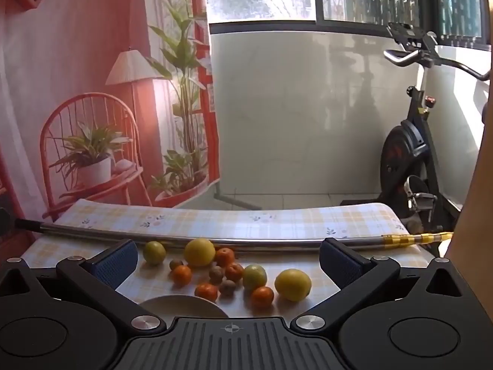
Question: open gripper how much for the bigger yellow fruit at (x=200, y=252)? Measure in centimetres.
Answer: 6.2

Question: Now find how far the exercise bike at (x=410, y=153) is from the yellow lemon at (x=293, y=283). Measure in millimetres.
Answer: 1006

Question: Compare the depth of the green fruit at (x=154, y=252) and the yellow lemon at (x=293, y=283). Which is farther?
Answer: green fruit

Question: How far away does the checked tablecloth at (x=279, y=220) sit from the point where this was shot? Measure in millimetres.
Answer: 671

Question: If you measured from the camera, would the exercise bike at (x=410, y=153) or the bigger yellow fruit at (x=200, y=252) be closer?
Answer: bigger yellow fruit

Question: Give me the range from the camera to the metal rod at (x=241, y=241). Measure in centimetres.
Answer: 55.9

